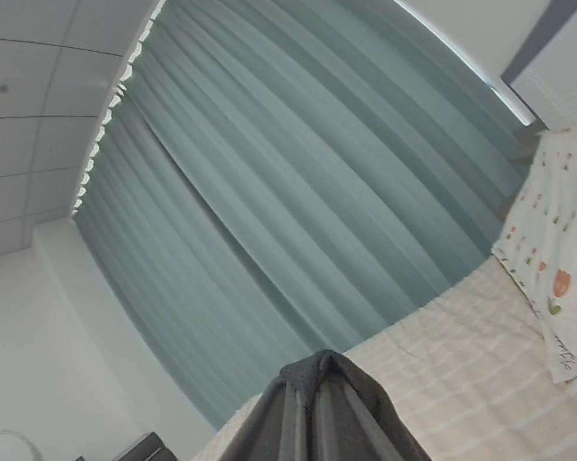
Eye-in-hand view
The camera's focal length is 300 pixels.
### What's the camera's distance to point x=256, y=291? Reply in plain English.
About 1.87 m from the camera.

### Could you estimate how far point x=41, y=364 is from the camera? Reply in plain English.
About 2.26 m from the camera.

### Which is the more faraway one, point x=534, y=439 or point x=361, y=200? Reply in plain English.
The farther one is point x=361, y=200.

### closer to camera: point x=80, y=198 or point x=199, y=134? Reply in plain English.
The closer one is point x=199, y=134.

